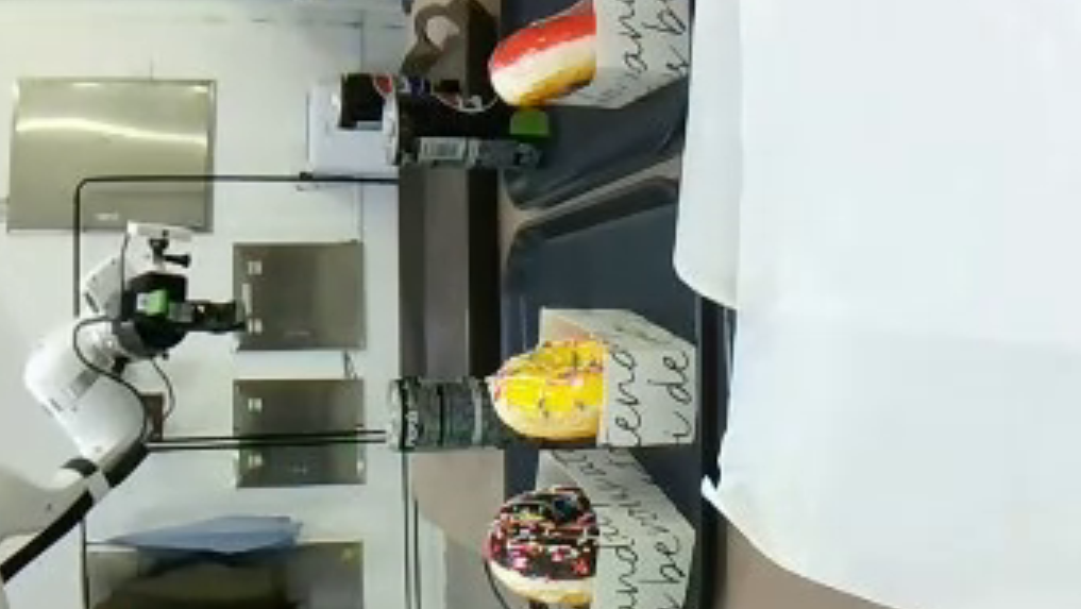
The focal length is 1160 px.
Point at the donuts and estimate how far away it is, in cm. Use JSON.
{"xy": [562, 393], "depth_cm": 55.5}
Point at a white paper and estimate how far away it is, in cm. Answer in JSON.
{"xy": [993, 116], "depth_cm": 34.1}
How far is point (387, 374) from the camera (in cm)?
394.5
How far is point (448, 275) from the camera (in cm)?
100.4
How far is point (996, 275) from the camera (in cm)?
34.7
